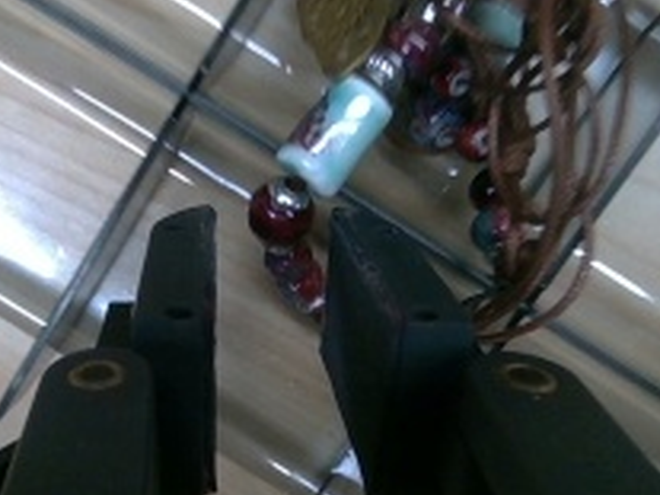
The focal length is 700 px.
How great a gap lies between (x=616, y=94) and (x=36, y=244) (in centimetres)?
10.7

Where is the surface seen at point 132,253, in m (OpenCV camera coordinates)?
(-0.037, 0.001, 0.126)

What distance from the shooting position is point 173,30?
0.120 m

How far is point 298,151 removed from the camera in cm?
9.8

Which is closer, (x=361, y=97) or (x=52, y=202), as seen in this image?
(x=361, y=97)

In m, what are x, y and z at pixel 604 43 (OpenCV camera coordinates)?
(0.046, -0.035, 0.127)

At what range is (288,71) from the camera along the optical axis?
0.123 m

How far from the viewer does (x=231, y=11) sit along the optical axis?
0.120 meters

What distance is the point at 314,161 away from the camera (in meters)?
0.097

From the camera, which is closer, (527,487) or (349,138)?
(527,487)

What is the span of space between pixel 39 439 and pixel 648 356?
116 millimetres

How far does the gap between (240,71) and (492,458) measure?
0.268ft

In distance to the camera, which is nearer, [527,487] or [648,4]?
[527,487]

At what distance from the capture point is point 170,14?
119mm

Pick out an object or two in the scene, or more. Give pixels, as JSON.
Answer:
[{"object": "beaded necklace", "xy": [451, 65]}]

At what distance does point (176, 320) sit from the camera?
0.072 meters

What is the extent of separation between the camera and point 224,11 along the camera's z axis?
0.120 meters

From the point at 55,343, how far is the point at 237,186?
4.7 centimetres
